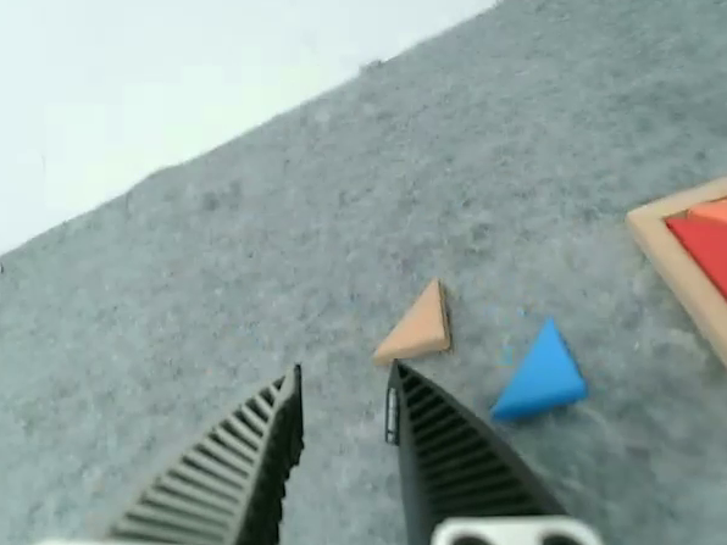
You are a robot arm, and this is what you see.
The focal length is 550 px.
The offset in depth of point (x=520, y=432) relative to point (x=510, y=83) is -15.3cm.
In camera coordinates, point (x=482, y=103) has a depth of 35.4cm.
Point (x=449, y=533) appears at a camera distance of 7.4cm.
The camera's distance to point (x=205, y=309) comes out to 31.6cm.
